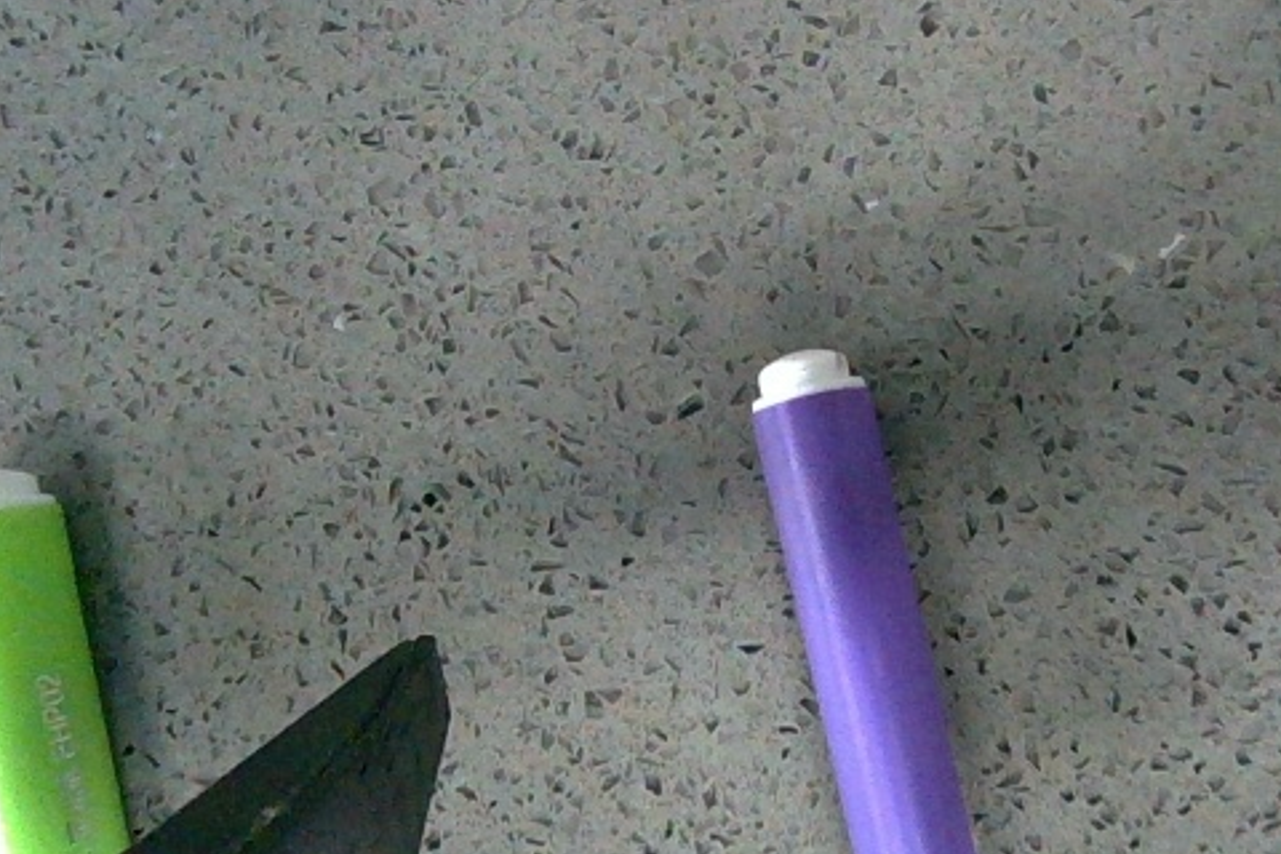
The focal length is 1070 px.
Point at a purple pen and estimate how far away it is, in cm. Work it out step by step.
Location: (820, 439)
Edges: (828, 738), (943, 711)
Size in the image = √((943 - 828)² + (738 - 711)²) = 118 px
Physical size ≈ 1.5 cm
Depth = focal length · physical size / size in the image = 1070 · 1.5 / 118 = 13.6 cm
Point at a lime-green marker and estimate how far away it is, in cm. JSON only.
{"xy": [30, 711], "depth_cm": 14.2}
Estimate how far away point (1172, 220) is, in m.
0.143
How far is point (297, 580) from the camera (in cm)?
15.0
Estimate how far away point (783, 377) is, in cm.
13.5
